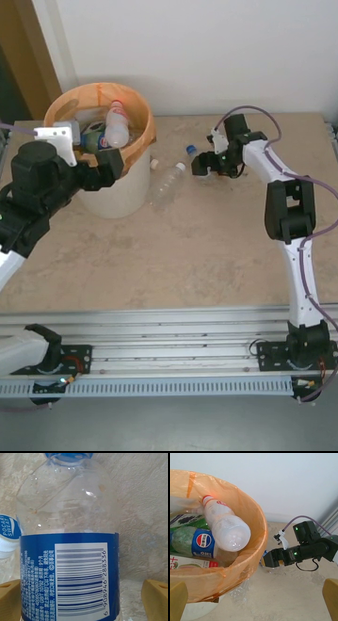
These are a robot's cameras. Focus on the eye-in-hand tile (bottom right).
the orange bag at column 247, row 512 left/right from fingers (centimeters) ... 1.5 to the left
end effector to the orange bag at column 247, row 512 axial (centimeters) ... 24.8
